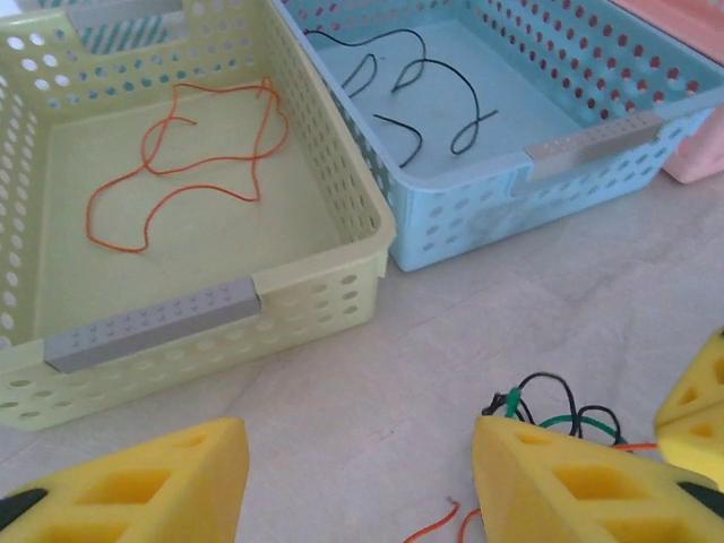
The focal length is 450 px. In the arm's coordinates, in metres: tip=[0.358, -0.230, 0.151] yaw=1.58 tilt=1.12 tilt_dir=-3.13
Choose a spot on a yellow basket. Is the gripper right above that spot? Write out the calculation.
Yellow basket: at (238, 282)
Where the gripper would land: (360, 533)
Error right in the picture: about -0.046 m
Error up in the picture: about 0.075 m
Picture right, in the arm's axes = (cos(yaw), sin(yaw)) = (cos(1.58), sin(1.58)) = (-0.009, 1.000)
Picture up, in the arm's axes = (-sin(yaw), cos(yaw)) = (-1.000, -0.009)
Move = error right * picture right + error up * picture up = -0.046 * (-0.009, 1.000) + 0.075 * (-1.000, -0.009) = (-0.075, -0.047) m
Goal = tip + move = (0.358, -0.230) + (-0.075, -0.047) = (0.283, -0.277) m
Length of the move = sqrt((-0.075)^2 + (-0.047)^2) = 0.089 m
Lined up (within 0.02 m)? 0.089 >= 0.02, so no
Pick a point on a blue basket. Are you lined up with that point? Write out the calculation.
Blue basket: at (596, 95)
Where the gripper would land: (360, 533)
Error right in the picture: about 0.180 m
Error up in the picture: about 0.272 m
Picture right, in the arm's axes = (cos(yaw), sin(yaw)) = (cos(1.58), sin(1.58)) = (-0.009, 1.000)
Picture up, in the arm's axes = (-sin(yaw), cos(yaw)) = (-1.000, -0.009)
Move = error right * picture right + error up * picture up = 0.180 * (-0.009, 1.000) + 0.272 * (-1.000, -0.009) = (-0.274, 0.178) m
Goal = tip + move = (0.358, -0.230) + (-0.274, 0.178) = (0.084, -0.052) m
Length of the move = sqrt((-0.274)^2 + 0.178^2) = 0.327 m
Lined up (within 0.02 m)? 0.327 >= 0.02, so no
